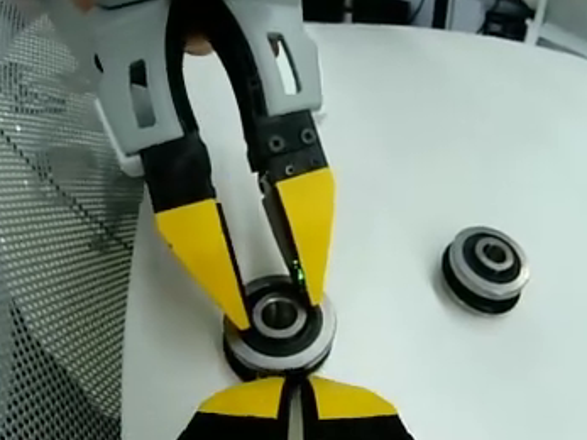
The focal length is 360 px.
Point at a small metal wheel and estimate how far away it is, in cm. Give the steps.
Pixel: (286, 341)
Endpoints: (224, 331), (335, 320)
Apparent size = sqrt((335 - 224)^2 + (331 - 320)^2) = 112 px
Real size: about 4.0 cm
Depth = focal length * real size / apparent size = 360 * 4.0 / 112 = 12.9 cm
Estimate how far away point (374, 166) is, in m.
0.23
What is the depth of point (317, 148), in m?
0.12
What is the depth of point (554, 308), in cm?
14.3
